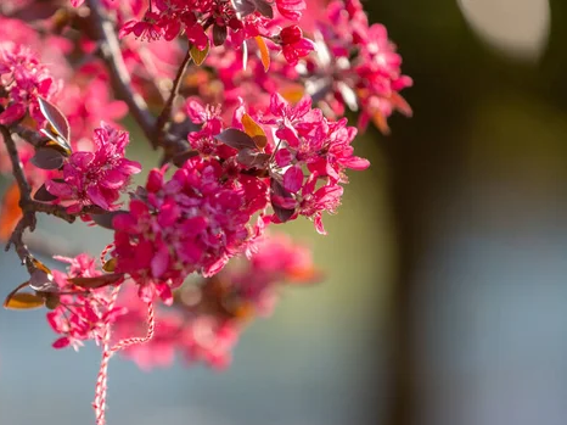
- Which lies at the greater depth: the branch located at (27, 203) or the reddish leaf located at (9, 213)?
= reddish leaf
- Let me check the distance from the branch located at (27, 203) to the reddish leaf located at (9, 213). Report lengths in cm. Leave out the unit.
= 32.8
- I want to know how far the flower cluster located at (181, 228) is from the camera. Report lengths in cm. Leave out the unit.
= 69.8
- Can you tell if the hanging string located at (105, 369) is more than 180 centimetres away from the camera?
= No
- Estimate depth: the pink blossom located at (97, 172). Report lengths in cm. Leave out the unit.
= 75.8
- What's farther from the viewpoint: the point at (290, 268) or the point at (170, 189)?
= point at (290, 268)
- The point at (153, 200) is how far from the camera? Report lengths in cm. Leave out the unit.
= 70.8
